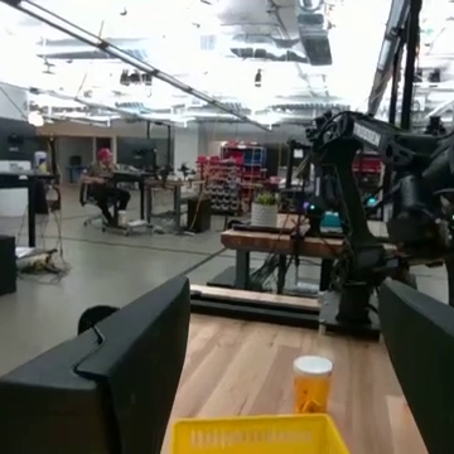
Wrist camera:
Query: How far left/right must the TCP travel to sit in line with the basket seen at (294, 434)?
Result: 2.9 cm right
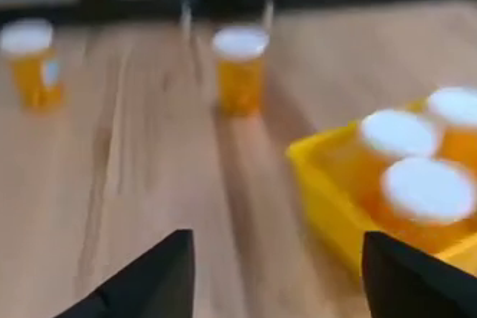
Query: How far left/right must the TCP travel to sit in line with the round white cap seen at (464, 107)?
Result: 13.0 cm right
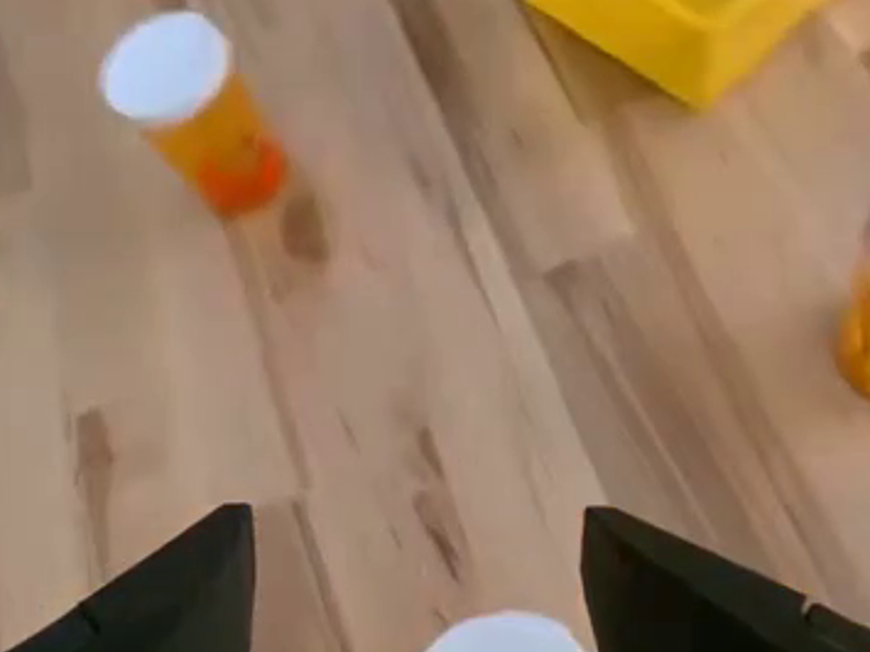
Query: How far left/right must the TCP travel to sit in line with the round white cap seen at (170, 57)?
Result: 7.3 cm left
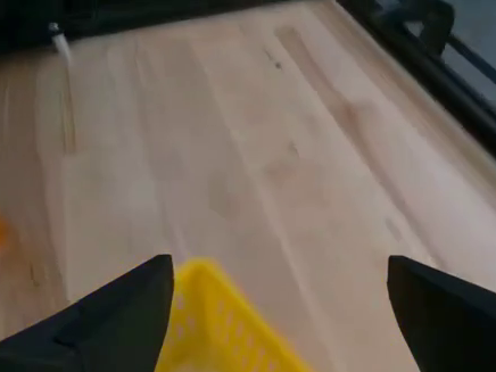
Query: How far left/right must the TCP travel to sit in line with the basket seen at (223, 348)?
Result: 2.5 cm left
